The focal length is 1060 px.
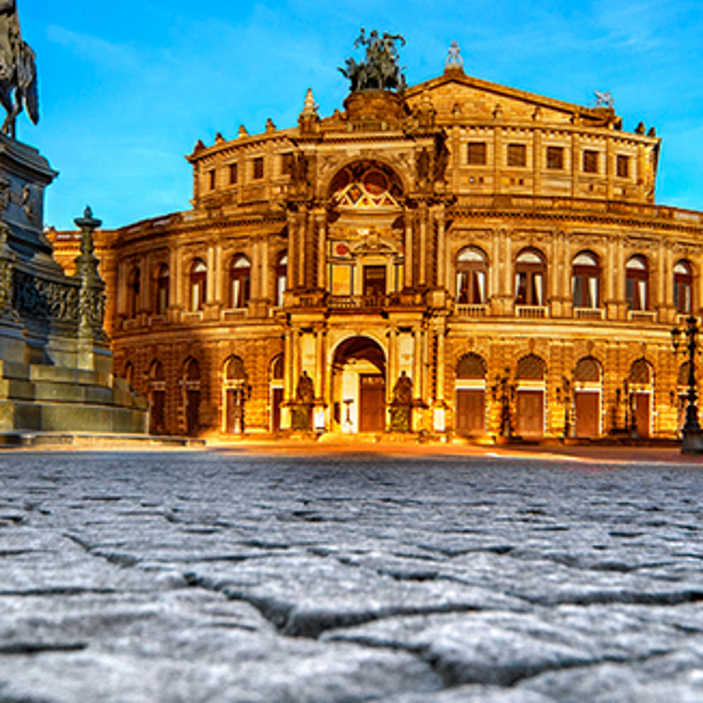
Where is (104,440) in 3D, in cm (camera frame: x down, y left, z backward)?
(133, 364, -1584)

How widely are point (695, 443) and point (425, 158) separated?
19.1 m

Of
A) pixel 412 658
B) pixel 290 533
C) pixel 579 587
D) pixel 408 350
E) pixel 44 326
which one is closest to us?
pixel 412 658

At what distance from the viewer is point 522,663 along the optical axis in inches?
63.7

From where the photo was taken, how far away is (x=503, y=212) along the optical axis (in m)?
43.9

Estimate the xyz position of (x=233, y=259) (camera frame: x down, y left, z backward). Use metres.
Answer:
(-4.03, 5.13, -47.12)

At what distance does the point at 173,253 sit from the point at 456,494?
4379 centimetres

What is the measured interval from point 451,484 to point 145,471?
8.72 ft

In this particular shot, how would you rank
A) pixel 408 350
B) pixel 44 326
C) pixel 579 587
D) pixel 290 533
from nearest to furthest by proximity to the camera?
pixel 579 587
pixel 290 533
pixel 44 326
pixel 408 350

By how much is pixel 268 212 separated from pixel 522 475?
36164 mm

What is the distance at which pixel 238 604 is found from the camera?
7.20ft

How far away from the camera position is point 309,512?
4.94 meters

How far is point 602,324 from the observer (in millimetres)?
43648

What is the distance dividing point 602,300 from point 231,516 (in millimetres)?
41550

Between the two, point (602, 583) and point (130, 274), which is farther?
point (130, 274)

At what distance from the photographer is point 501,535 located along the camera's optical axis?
3891 millimetres

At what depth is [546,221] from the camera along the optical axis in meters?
44.3

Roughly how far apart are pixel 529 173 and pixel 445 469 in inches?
1589

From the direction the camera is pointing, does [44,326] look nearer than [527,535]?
No

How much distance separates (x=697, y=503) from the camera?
6.12 metres

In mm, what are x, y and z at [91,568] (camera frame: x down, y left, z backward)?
(556, 663, -2740)

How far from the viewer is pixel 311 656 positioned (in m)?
1.68

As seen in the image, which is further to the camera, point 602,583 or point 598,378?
point 598,378
